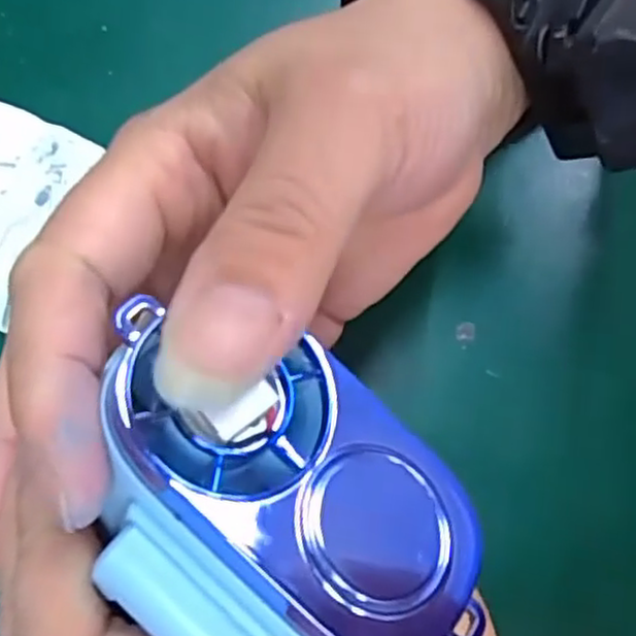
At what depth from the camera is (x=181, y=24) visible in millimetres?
270

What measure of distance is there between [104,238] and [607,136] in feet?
0.36

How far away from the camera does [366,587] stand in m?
0.11

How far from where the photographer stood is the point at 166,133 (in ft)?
0.46

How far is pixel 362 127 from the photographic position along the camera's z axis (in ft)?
0.40

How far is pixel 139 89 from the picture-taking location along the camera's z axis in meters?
0.26

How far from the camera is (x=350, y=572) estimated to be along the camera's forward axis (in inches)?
4.39

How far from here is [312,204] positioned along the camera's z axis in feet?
0.38

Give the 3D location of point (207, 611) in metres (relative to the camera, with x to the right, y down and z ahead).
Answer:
(-0.017, 0.044, 0.113)

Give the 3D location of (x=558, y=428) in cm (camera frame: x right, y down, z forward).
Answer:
(8.2, 3.7, 26.1)

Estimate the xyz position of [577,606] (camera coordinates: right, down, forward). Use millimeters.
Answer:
(81, 90, 241)

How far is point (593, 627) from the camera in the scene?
0.780 ft

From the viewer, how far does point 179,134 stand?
0.14m
